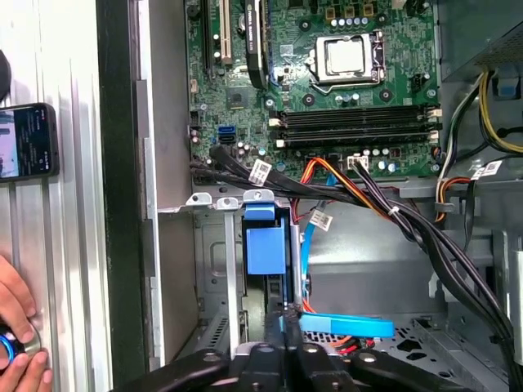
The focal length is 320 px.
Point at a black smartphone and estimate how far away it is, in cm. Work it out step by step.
Position in the image: (27, 141)
Endpoints: (25, 104), (30, 178)
Apparent size = √((30 - 25)² + (178 - 104)²) = 74 px
Actual size ≈ 7.9 cm
Depth = focal length · actual size / apparent size = 320 · 7.9 / 74 = 34.2 cm
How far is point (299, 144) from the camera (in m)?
0.311
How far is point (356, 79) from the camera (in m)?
0.312
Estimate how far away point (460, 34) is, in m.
0.283
